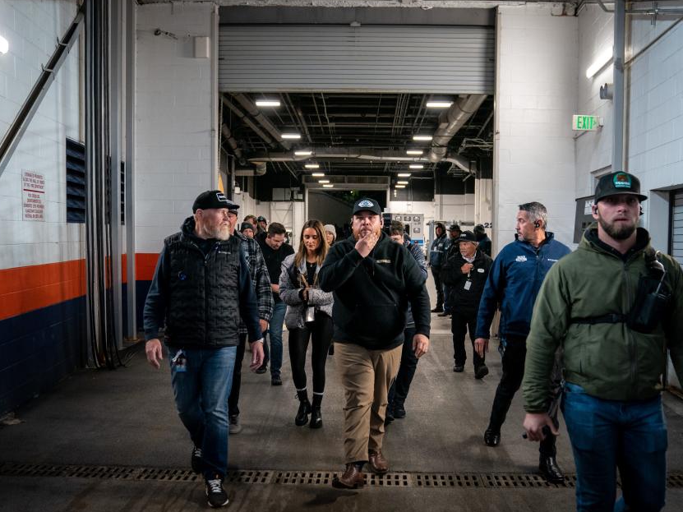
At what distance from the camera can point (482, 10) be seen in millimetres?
7913

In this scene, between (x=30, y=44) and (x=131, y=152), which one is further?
(x=131, y=152)

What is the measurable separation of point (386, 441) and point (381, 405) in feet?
2.83

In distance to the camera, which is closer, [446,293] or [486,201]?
[446,293]

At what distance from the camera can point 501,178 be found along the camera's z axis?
7973mm

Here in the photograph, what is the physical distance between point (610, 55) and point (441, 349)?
423cm

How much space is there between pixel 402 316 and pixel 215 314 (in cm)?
112

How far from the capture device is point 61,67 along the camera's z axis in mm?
5831

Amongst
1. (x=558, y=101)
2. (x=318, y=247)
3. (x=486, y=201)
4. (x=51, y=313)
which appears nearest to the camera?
(x=318, y=247)

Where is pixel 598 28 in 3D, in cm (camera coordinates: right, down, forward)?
(326, -289, 699)

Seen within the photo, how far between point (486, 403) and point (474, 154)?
14.4 m

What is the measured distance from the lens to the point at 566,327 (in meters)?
2.27

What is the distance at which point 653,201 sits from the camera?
5559 mm

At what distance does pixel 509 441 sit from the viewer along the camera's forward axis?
4.23 m

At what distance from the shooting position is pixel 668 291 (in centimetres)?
214

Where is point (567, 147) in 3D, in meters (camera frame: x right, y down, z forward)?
(3.23, -1.55, 7.90)

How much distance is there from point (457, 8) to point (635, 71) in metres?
2.93

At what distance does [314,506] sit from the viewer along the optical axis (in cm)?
319

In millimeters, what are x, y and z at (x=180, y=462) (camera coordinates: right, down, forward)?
(-1094, 1403, 3832)

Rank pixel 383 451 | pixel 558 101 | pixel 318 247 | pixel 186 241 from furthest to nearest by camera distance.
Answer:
1. pixel 558 101
2. pixel 318 247
3. pixel 383 451
4. pixel 186 241

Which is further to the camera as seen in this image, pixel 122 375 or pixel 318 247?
pixel 122 375

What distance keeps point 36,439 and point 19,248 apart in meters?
1.72

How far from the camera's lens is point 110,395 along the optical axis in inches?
213
